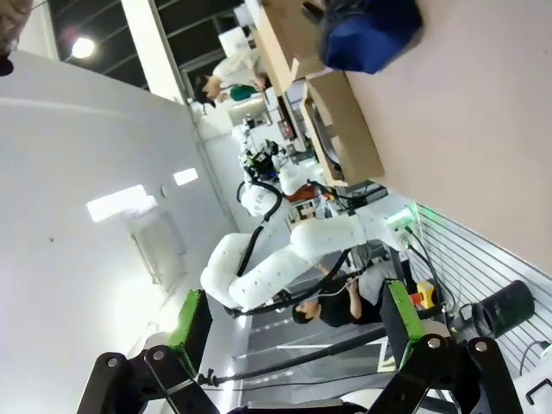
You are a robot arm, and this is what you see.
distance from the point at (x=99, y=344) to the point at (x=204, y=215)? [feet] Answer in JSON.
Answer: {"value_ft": 11}
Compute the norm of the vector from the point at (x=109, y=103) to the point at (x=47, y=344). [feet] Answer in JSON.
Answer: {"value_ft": 9}
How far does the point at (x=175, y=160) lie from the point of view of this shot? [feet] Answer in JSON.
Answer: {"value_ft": 15}
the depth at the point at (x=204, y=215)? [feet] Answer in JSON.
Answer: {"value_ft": 16}
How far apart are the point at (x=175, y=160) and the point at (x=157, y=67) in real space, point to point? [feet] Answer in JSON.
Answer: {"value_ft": 7}
